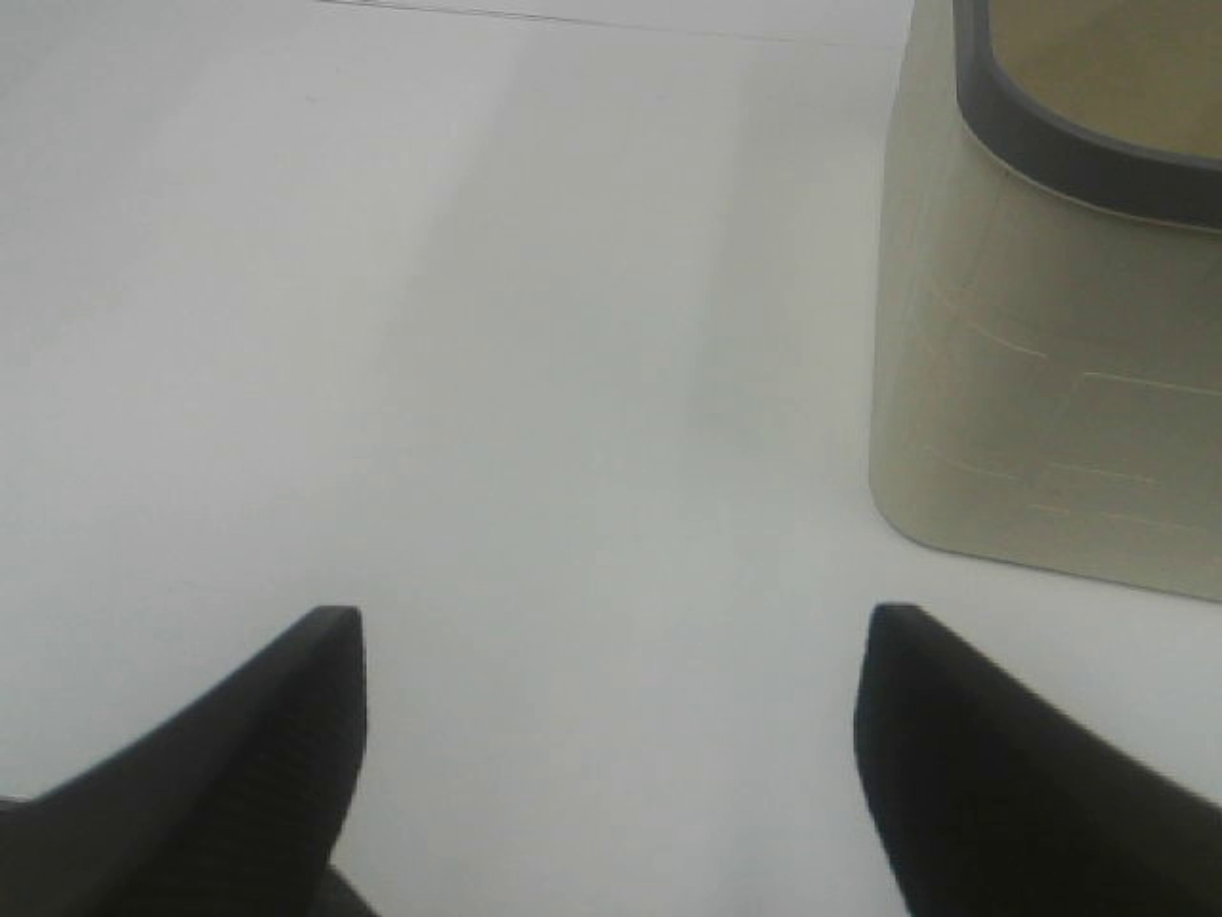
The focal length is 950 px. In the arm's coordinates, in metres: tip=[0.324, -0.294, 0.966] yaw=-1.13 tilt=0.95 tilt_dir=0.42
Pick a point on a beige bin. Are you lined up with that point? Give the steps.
Beige bin: at (1051, 362)
Where the gripper would land if lowered vertically: below the image
Error right in the image ~ 0.148 m
Error up in the image ~ 0.146 m
Image right, in the arm's axes = (cos(yaw), sin(yaw)) = (cos(-1.13), sin(-1.13)) = (0.427, -0.904)
Image up, in the arm's axes = (-sin(yaw), cos(yaw)) = (0.904, 0.427)
Move = error right * image right + error up * image up = 0.148 * (0.427, -0.904) + 0.146 * (0.904, 0.427) = (0.195, -0.071) m
Target = tip + move = (0.324, -0.294) + (0.195, -0.071) = (0.519, -0.365) m
Length of the move = sqrt(0.195**2 + (-0.071)**2) = 0.208 m
Lined up (within 0.02 m)? 0.208 >= 0.02, so no
